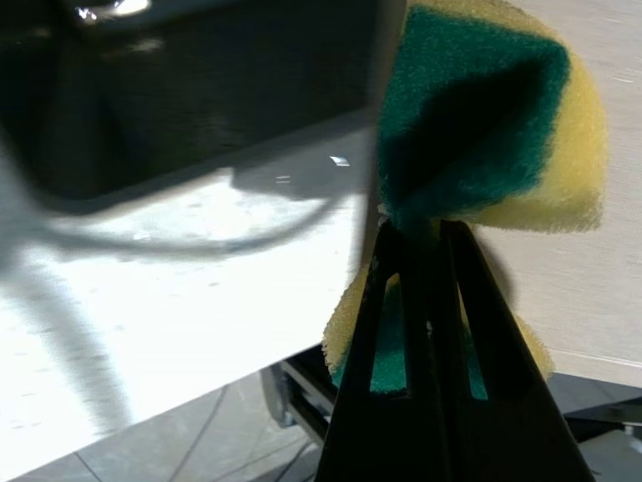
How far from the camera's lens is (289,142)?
0.695 ft

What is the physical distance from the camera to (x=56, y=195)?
0.640ft

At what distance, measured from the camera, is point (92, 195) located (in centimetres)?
20.0

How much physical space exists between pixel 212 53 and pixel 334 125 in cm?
5.1

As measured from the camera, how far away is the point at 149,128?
0.200m

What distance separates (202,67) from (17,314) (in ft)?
0.359

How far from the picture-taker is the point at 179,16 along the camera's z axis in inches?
7.55

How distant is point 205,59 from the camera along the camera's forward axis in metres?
0.197

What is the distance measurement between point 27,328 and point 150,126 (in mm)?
86

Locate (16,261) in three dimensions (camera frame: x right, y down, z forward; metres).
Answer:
(-0.102, 0.007, 0.194)

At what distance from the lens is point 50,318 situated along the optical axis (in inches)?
8.19

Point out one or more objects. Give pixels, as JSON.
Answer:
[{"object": "pinched sponge", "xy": [499, 114]}]

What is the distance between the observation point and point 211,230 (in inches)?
8.43

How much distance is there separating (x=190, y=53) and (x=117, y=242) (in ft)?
0.236

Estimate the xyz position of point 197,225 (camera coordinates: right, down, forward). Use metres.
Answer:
(-0.046, -0.006, 0.211)
